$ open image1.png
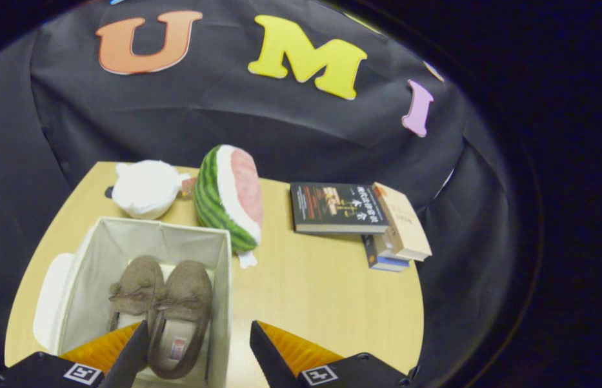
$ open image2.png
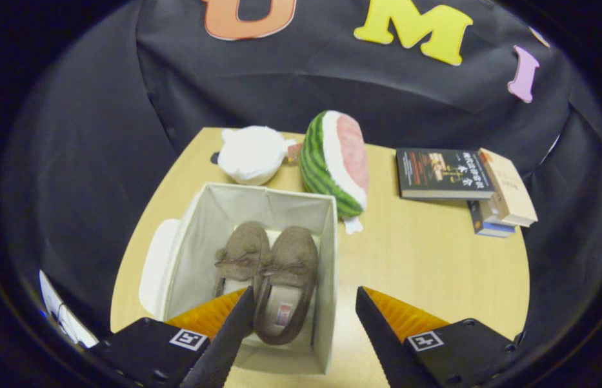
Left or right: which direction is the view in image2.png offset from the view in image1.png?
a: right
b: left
b

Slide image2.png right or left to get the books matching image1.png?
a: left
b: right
a

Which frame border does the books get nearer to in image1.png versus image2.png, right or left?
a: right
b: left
b

